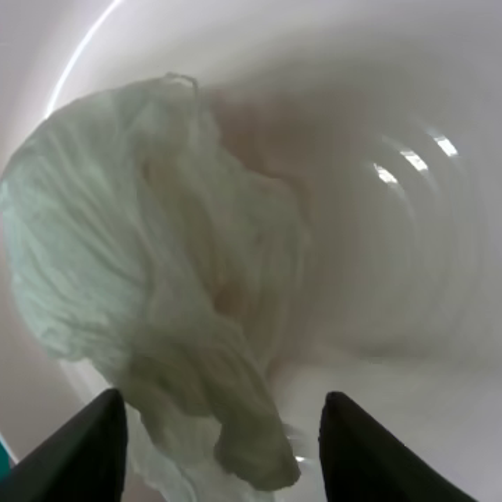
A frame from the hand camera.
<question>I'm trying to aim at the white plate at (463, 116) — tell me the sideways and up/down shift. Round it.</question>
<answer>2 in to the right and 2 in up.</answer>
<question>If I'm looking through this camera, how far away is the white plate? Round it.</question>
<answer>4 in.</answer>
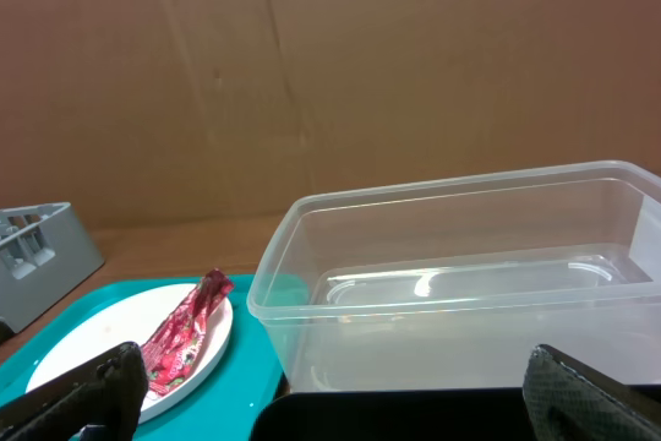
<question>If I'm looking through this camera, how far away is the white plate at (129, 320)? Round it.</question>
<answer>17 in.</answer>
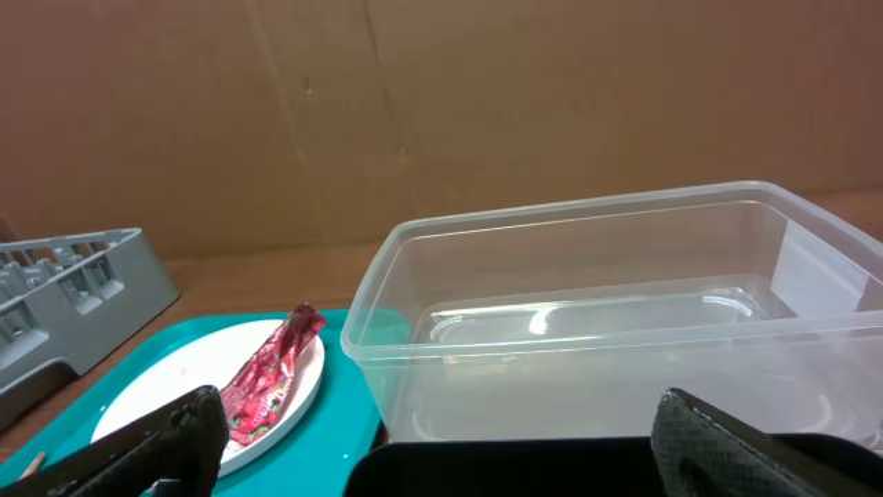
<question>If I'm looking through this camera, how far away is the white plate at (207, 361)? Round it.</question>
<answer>17 in.</answer>
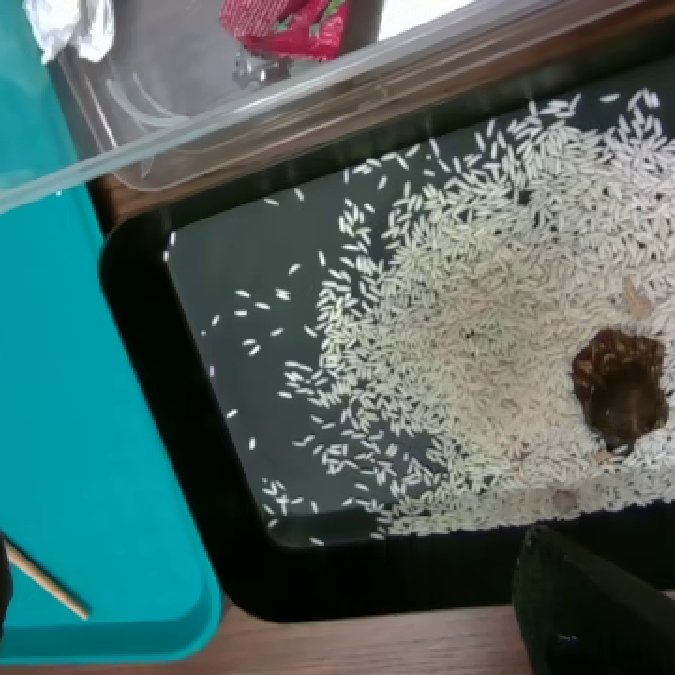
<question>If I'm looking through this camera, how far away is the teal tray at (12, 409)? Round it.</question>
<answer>13 in.</answer>
